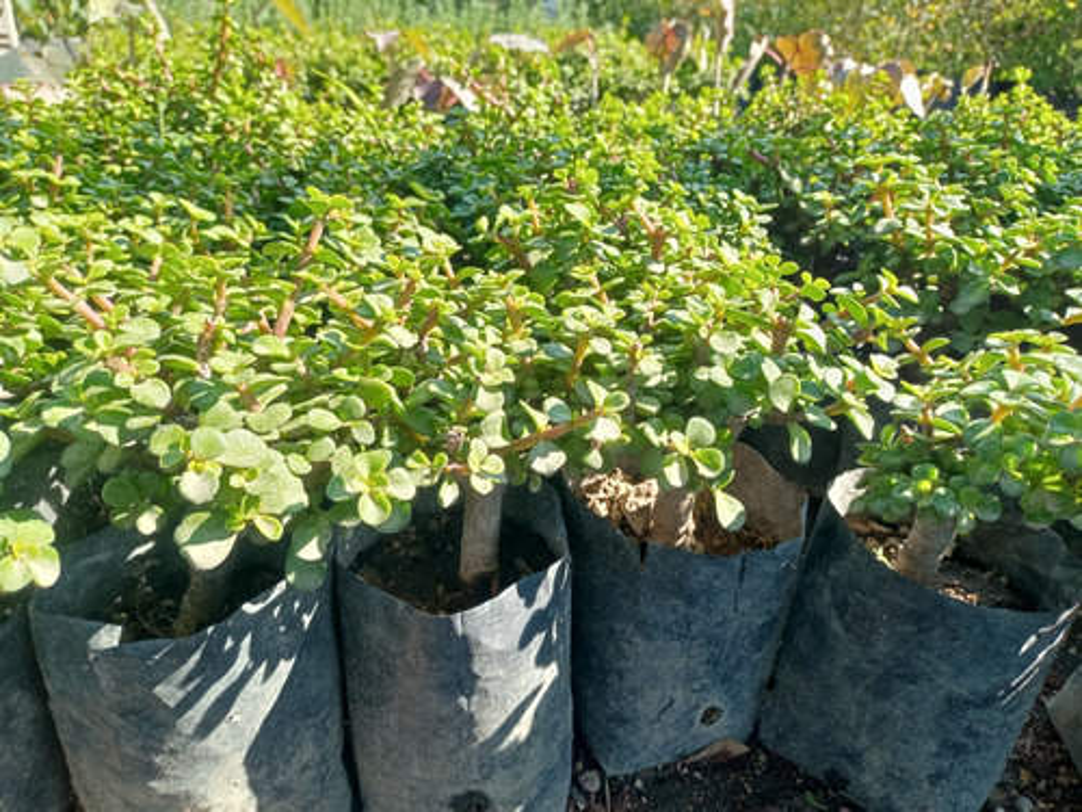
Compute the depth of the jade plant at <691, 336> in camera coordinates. 662 millimetres
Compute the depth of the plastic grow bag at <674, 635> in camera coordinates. 746 millimetres
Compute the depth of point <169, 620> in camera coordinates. 691 millimetres
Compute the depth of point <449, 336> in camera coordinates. 652 millimetres
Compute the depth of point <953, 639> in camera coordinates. 699 millimetres
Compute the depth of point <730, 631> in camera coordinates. 751 millimetres
